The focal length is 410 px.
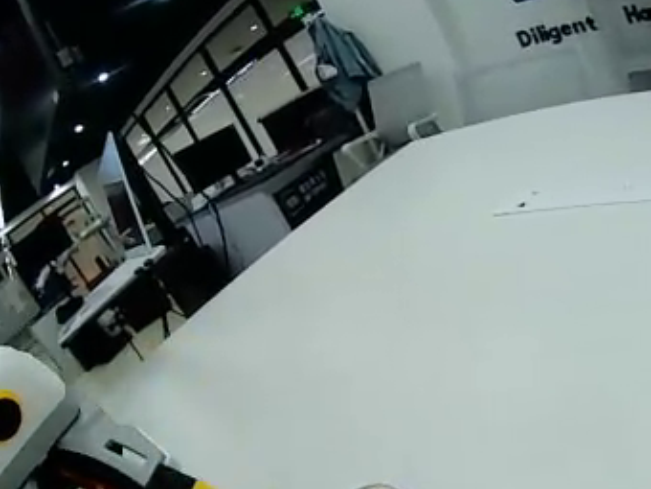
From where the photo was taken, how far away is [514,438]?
188 mm

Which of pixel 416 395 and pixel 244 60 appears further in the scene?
pixel 244 60

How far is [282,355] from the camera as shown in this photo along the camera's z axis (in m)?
0.392

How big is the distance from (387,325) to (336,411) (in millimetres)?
102

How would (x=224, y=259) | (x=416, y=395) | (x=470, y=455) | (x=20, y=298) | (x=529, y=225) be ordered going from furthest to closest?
(x=20, y=298)
(x=224, y=259)
(x=529, y=225)
(x=416, y=395)
(x=470, y=455)

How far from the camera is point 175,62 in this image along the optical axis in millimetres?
4098

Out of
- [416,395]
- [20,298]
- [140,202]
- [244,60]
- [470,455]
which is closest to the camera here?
[470,455]

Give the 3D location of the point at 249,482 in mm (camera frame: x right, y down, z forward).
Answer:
(-54, 166, 248)

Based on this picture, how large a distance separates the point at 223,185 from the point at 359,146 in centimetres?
108.2

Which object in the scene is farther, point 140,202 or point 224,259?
point 224,259

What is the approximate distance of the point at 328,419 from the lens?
10.91 inches

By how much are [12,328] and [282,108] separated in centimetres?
444.3

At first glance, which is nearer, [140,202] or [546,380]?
[546,380]

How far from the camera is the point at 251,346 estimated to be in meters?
0.446

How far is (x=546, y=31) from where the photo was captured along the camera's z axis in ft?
6.297

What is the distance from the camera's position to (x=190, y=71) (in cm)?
431.5

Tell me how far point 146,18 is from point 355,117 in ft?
8.405

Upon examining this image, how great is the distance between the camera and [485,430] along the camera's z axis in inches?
7.99

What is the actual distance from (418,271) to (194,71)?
4.662 m

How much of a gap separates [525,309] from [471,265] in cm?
10.2

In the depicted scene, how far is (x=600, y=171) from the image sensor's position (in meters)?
0.430

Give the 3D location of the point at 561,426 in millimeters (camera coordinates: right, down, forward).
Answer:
(130, 93, 177)

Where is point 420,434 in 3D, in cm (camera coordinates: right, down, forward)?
(5.9, 11.4, 22.5)
